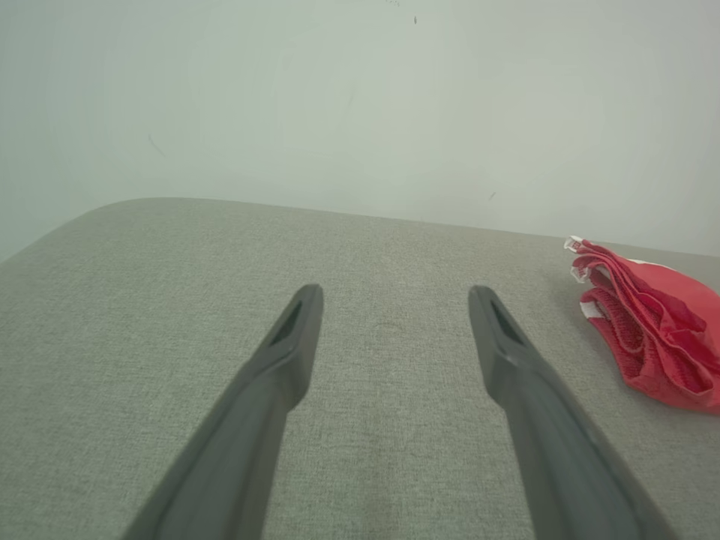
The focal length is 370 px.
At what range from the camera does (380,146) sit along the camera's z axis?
2.030ft

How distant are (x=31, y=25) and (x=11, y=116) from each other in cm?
15.3

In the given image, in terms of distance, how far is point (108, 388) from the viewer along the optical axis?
221 millimetres

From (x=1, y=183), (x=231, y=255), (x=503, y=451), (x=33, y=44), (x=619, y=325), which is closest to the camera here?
(x=503, y=451)

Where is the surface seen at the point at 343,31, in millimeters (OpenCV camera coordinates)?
(-24, -354, 541)

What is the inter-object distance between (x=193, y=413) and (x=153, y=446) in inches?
1.00

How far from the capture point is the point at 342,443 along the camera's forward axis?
201mm

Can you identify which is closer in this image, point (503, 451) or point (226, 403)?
point (226, 403)

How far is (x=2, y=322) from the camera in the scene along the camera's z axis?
0.867ft

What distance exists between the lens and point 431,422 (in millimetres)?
213

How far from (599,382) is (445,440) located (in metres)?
0.133

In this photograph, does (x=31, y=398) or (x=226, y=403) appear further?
(x=31, y=398)

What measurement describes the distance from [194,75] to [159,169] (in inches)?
6.72

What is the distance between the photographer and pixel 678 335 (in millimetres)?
227

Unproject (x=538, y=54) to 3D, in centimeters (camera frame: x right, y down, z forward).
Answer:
(27.9, -33.7, 54.5)

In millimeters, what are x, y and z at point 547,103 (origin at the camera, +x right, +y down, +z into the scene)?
(310, -275, 577)

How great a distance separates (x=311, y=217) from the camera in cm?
45.4

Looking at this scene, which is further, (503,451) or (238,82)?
(238,82)

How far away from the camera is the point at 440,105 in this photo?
0.585 m

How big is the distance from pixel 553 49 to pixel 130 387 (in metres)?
0.683

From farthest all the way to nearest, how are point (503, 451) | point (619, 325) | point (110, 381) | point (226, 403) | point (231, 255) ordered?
point (231, 255) → point (619, 325) → point (110, 381) → point (503, 451) → point (226, 403)

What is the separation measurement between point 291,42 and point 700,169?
2.474 feet

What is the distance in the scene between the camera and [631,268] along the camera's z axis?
0.904 feet
